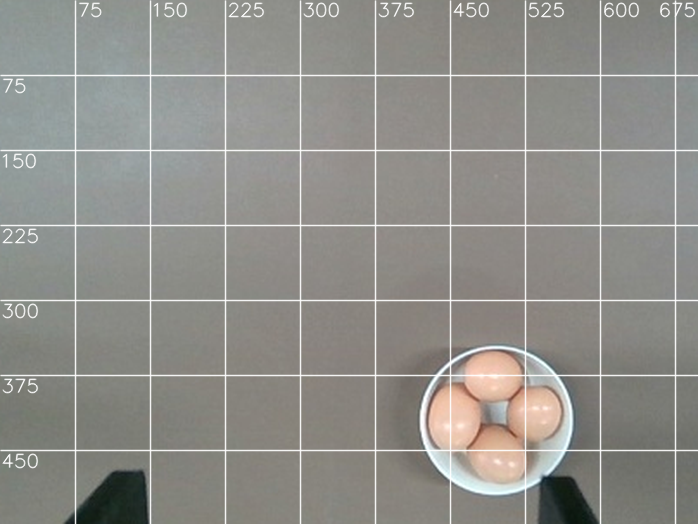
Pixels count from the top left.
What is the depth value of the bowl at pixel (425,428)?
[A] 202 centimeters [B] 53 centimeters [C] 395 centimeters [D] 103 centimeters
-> B
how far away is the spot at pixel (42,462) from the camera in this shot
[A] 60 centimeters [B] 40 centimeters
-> A
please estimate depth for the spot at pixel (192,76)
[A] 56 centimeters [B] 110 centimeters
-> A
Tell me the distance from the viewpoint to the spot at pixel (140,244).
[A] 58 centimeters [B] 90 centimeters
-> A
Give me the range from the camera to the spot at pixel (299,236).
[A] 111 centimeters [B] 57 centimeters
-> B
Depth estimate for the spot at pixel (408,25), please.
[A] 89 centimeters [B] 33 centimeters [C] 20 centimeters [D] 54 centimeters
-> D
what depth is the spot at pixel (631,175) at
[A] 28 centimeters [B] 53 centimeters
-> B
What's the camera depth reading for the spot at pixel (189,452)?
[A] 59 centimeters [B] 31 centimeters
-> A
